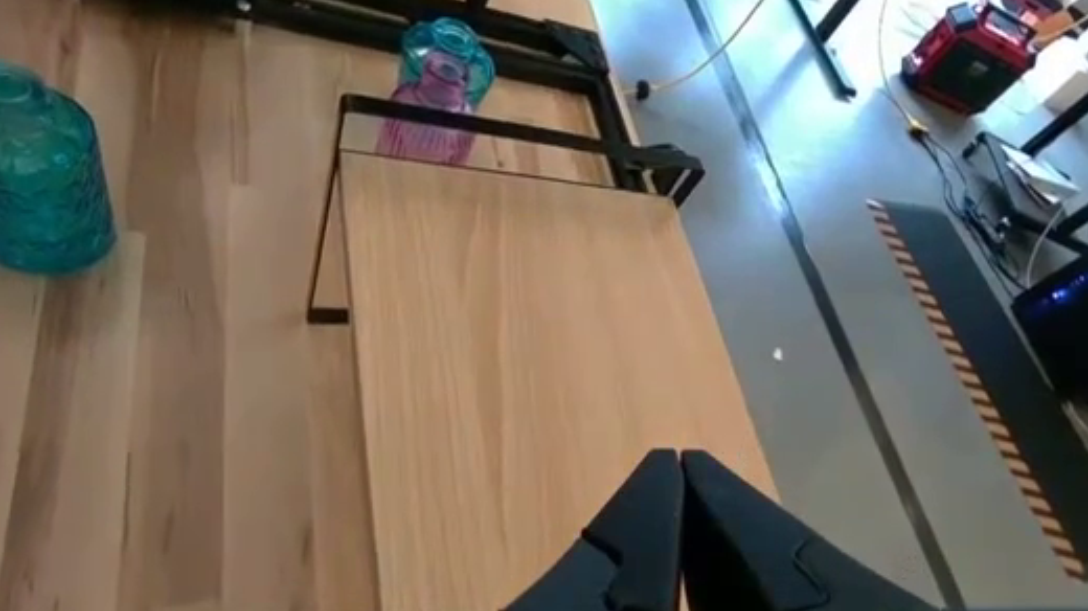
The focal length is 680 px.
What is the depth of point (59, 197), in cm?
34.4
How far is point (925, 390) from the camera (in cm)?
215.0
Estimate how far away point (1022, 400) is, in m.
2.361
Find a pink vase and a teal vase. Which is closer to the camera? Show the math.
Pink vase: at (446, 74), depth ≈ 42.1 cm
Teal vase: at (17, 141), depth ≈ 31.8 cm
Depths: 31.8 < 42.1
Answer: teal vase
